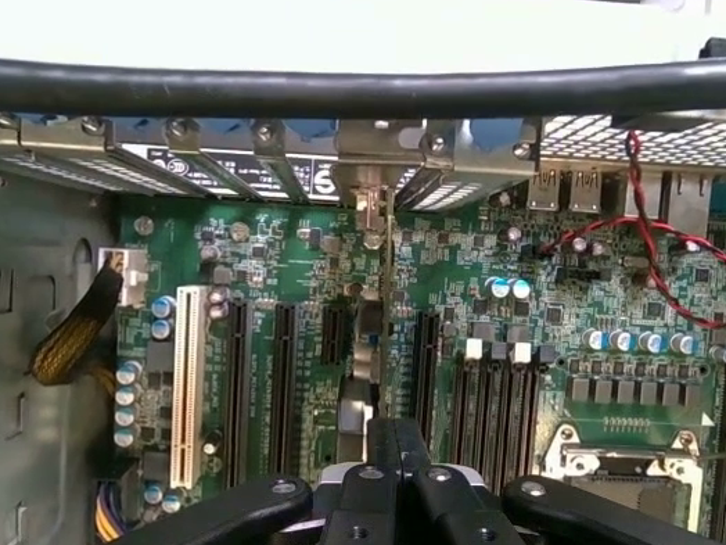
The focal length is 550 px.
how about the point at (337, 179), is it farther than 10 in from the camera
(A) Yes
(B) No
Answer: B
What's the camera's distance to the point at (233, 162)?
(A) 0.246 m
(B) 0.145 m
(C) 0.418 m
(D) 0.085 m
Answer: B
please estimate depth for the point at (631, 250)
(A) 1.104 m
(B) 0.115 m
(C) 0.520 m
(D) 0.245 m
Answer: D
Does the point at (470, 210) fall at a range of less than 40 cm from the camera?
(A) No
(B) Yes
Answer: B
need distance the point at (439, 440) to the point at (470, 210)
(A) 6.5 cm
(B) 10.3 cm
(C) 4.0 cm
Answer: B
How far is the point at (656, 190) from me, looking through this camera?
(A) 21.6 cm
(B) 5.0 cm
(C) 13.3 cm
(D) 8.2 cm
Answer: A
